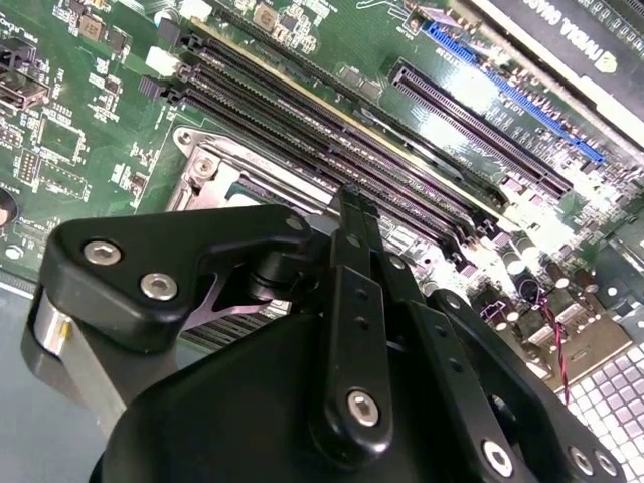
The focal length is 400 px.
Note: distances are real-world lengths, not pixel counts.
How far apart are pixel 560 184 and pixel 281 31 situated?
126mm

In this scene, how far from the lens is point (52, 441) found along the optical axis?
0.28 metres

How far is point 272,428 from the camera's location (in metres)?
0.06

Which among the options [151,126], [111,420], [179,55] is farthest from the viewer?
[151,126]

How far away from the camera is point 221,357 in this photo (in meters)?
0.07

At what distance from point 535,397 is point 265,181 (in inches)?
4.95

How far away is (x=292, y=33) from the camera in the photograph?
14.4cm

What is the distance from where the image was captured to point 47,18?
0.14 m

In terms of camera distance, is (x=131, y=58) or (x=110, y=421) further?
(x=131, y=58)

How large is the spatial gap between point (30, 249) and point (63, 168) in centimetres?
5.5

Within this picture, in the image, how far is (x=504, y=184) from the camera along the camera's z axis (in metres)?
0.17

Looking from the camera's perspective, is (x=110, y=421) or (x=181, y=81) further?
(x=181, y=81)

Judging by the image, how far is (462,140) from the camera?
0.537ft

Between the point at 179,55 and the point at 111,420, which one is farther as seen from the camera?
the point at 179,55

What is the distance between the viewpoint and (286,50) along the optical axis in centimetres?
14.4

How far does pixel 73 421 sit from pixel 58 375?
25.0 cm

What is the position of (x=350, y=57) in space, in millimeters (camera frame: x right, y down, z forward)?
(11, -68, 148)

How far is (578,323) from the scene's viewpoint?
19.7cm

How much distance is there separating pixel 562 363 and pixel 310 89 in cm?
16.2

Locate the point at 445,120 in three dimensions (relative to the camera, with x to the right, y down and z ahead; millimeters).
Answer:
(47, -45, 149)

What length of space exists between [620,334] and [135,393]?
0.20 m

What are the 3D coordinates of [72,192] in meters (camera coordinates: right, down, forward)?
(-0.113, -0.021, 0.181)

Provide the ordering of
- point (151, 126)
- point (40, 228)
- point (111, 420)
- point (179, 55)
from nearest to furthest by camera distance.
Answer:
point (111, 420), point (179, 55), point (151, 126), point (40, 228)
